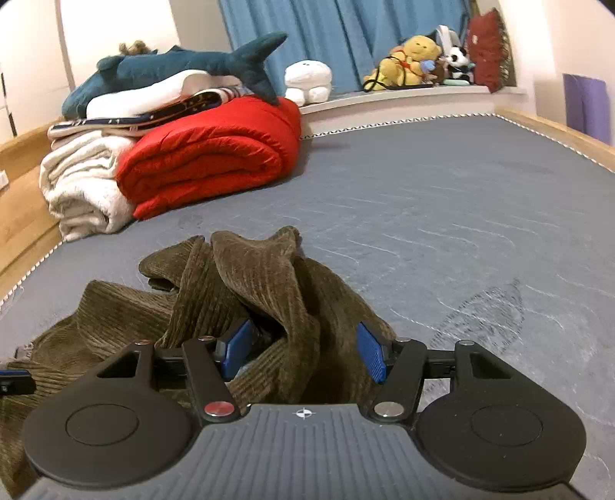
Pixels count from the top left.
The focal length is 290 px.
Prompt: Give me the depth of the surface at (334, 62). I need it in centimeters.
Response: 150.0 centimeters

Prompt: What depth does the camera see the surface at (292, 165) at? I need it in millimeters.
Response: 759 millimeters

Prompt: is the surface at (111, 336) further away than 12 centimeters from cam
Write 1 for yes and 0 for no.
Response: 1

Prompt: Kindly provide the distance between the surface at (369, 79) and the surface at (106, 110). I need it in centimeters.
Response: 124.6 centimeters

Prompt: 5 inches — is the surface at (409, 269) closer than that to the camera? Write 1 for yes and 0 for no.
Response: 0

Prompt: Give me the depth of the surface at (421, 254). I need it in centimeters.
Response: 33.2 centimeters

